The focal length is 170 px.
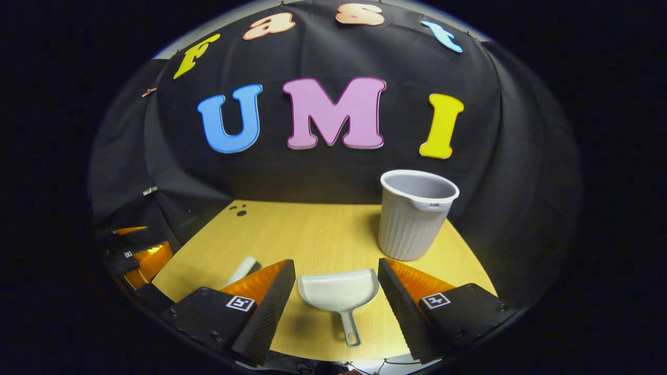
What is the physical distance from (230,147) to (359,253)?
1.931 ft

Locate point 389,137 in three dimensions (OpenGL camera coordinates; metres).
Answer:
(0.174, 0.195, -0.487)

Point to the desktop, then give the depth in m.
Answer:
[312, 234], 0.493 m

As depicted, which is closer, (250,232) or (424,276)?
(424,276)

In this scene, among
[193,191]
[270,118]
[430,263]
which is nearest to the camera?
[430,263]

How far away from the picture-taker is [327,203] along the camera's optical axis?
0.65 m

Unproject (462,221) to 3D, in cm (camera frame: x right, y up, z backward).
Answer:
(67.5, -17.6, -67.8)

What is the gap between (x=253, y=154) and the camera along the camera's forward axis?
1.739 ft

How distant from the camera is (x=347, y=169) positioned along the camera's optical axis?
55.4 centimetres

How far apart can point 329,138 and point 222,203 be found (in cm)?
57.9

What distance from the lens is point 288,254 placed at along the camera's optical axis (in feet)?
1.32

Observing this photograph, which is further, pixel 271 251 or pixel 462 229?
pixel 462 229

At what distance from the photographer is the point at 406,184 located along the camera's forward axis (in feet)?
1.47

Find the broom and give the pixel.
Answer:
(241, 271)

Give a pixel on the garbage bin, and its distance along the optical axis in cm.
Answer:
[415,216], 30.1 cm

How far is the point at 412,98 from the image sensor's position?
401 mm

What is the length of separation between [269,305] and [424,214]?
306 millimetres

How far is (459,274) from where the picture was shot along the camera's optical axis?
0.973 ft

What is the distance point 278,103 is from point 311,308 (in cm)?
61.5

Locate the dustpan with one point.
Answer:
[337,294]

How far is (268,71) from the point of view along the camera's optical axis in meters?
0.36
